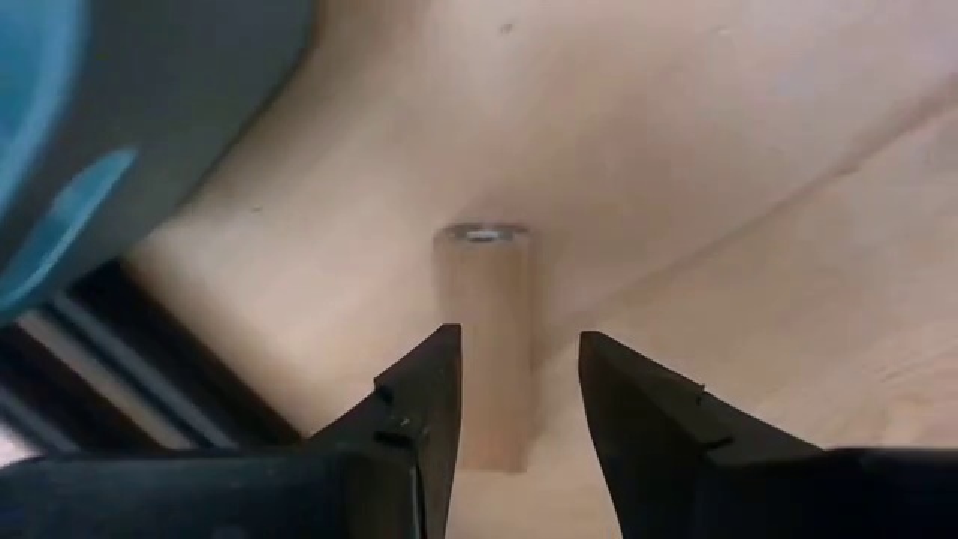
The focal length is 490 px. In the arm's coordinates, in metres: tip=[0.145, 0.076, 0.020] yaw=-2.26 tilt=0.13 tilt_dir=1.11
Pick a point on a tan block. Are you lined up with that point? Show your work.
Tan block: pixel (487, 352)
Where the gripper would land: (532, 311)
Error right in the image ≈ -0.012 m
Error up in the image ≈ -0.012 m
Image right, in the arm's axes = (cos(yaw), sin(yaw)) = (cos(-2.26), sin(-2.26)) = (-0.636, -0.772)
Image up, in the arm's axes = (-sin(yaw), cos(yaw)) = (0.772, -0.636)
Move = error right · image right + error up · image up = -0.012 · (-0.636, -0.772) + (-0.012) · (0.772, -0.636) = (-0.002, 0.017) m
New position = tip + move = (0.145, 0.076) + (-0.002, 0.017) = (0.143, 0.093) m
Distance to move = √((-0.002)² + 0.017²) = 0.017 m
Lined up (within 0.02 m)? 0.017 < 0.02, so yes
